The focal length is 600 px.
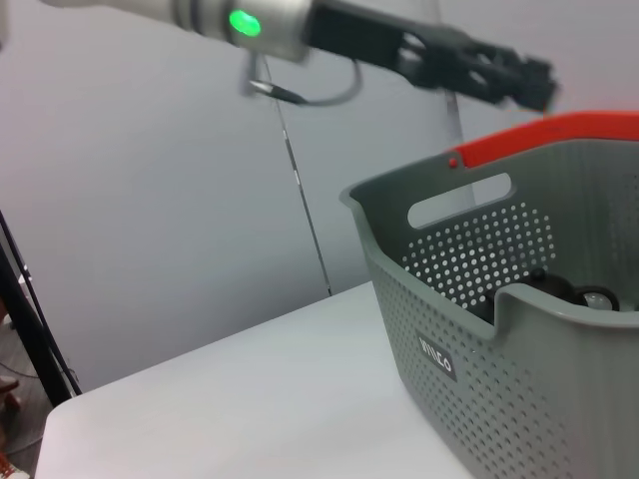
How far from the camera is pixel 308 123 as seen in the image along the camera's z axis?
83.6 centimetres

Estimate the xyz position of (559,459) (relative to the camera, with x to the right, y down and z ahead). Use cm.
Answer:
(11.8, 11.0, 30.9)

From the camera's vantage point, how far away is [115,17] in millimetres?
757

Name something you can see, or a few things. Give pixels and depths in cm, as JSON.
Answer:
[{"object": "bin", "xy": [520, 399], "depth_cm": 32.4}]

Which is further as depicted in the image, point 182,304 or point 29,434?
point 29,434

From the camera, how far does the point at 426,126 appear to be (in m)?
0.866

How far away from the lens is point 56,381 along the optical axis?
1.174 metres

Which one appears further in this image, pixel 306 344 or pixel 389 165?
pixel 389 165

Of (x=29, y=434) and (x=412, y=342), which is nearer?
(x=412, y=342)

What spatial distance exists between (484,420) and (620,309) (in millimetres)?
294

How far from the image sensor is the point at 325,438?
53.5cm

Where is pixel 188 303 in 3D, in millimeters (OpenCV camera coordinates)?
(-199, 88, 879)

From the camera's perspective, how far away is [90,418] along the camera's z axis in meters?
0.678

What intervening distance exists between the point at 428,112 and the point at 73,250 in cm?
52.8

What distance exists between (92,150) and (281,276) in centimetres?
30.9

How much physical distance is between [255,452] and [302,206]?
405 millimetres

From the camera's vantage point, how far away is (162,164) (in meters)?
0.816

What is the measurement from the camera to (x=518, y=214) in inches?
24.19
